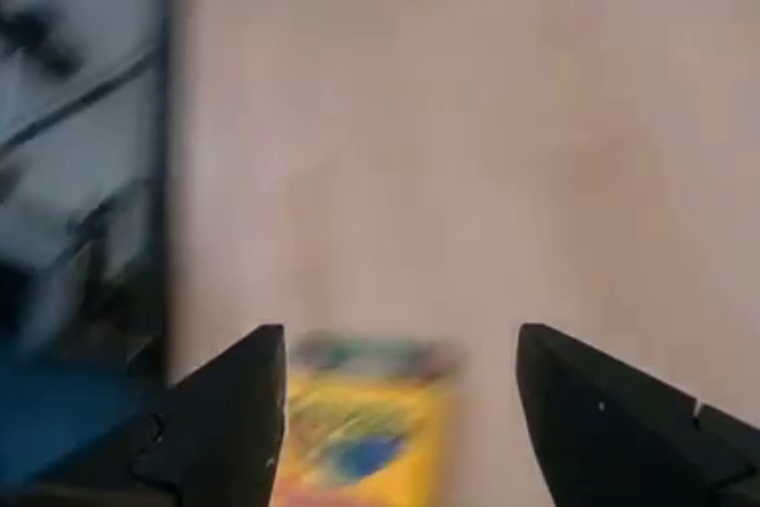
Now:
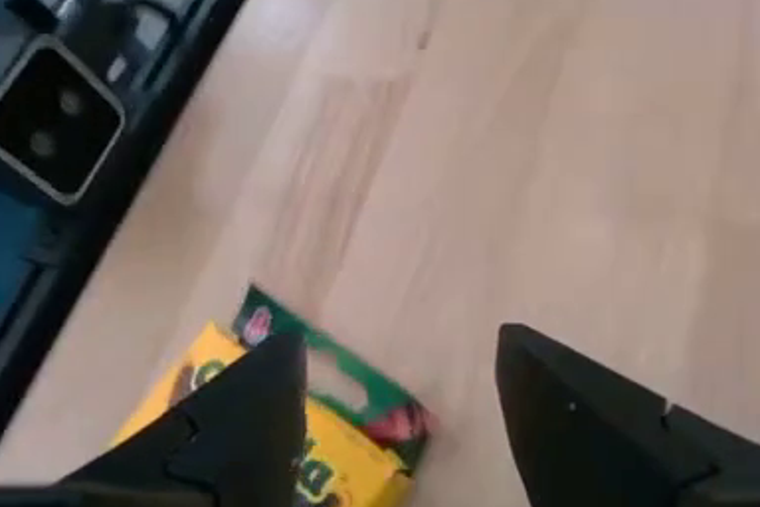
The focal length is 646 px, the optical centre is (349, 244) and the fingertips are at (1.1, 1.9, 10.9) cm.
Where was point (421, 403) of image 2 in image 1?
[444, 343]
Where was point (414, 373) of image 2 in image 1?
[433, 333]
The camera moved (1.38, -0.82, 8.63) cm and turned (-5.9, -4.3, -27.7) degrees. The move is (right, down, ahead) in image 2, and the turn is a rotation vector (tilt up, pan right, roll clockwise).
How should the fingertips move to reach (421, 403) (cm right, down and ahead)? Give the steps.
Match in image 1: (444, 343)
Lens distortion: small
Corrected for the turn = (444, 343) rotated by (5.9, 4.3, 27.7) degrees = (449, 323)
Disparity in y = 323 - 403 = -80 px
Pixels from centre = 323 - 244 = 79 px
Depth = (focal length · move down - pixels from centre · move ahead) / disparity = (646 · (-0.82) - 79 · 8.63) / (-80) = (-529.72 - 681.77) / (-80) = -1211.49 / (-80) = 15.1 cm
Right of the camera = (x - centre x) · depth / focal length = (421 - 349) · 15.1 / 646 = 1.7 cm
Down from the camera = (y - centre y) · depth / focal length = (403 - 244) · 15.1 / 646 = 3.7 cm
Offset = (right, down, depth) - fingertips = (1.7, 3.7, 15.1) - (1.1, 1.9, 10.9) = (0.6, 1.8, 4.2) cm
If I closed now, would that point be between the fingertips? no
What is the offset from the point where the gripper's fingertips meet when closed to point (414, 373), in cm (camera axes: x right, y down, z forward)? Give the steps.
Match in image 1: (433, 333)
Lens distortion: small
Corrected for the turn = (433, 333) rotated by (5.9, 4.3, 27.7) degrees = (444, 309)
Disparity in y = 309 - 373 = -64 px
Pixels from centre = 309 - 244 = 65 px
Depth = (focal length · move down - pixels from centre · move ahead) / disparity = (646 · (-0.82) - 65 · 8.63) / (-64) = (-529.72 - 560.95) / (-64) = -1090.67 / (-64) = 17.0 cm
Right of the camera = (x - centre x) · depth / focal length = (414 - 349) · 17.0 / 646 = 1.7 cm
Down from the camera = (y - centre y) · depth / focal length = (373 - 244) · 17.0 / 646 = 3.4 cm
Offset = (right, down, depth) - fingertips = (1.7, 3.4, 17.0) - (1.1, 1.9, 10.9) = (0.6, 1.5, 6.1) cm
If I closed now, would that point be between the fingertips? no
